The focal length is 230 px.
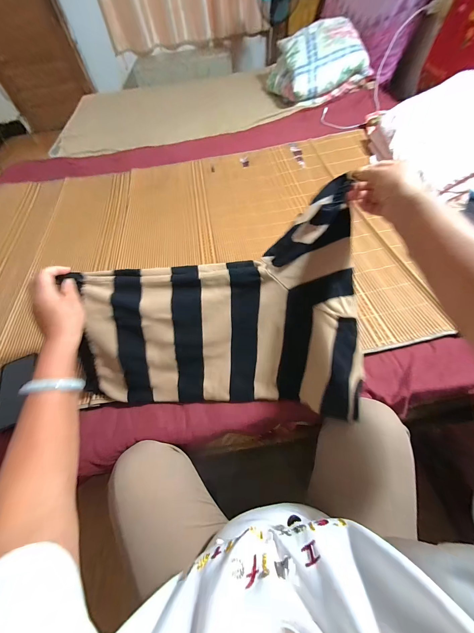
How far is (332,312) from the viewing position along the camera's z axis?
0.453 m

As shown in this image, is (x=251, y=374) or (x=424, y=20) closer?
(x=251, y=374)

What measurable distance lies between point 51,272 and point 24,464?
274mm

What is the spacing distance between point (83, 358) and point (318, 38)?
1.723m

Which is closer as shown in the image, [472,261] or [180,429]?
[472,261]

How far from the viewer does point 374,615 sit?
0.586 feet

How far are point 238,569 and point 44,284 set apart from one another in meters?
0.452

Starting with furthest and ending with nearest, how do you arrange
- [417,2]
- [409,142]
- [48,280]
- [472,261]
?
[417,2], [409,142], [48,280], [472,261]

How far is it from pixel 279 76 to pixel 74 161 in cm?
113.1

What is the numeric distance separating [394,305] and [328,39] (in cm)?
140.1

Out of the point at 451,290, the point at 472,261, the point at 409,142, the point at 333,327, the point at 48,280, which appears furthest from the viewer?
the point at 409,142

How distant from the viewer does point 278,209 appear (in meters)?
0.819

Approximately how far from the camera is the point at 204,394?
1.515 ft

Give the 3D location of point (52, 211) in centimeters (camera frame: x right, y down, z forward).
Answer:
(-67.1, -38.2, 84.5)

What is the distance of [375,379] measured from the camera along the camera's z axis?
1.617ft

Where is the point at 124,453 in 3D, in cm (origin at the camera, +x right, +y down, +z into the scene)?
(-20.6, 25.0, 42.6)

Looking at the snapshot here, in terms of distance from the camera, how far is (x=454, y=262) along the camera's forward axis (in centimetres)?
27.3

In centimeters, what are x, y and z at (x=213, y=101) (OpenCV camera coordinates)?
(-14.7, -131.5, 142.3)

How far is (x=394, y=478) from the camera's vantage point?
0.381 metres

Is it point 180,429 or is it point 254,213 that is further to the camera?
point 254,213

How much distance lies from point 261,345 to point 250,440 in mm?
260

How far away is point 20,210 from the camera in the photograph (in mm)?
822

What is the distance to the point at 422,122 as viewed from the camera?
784 mm
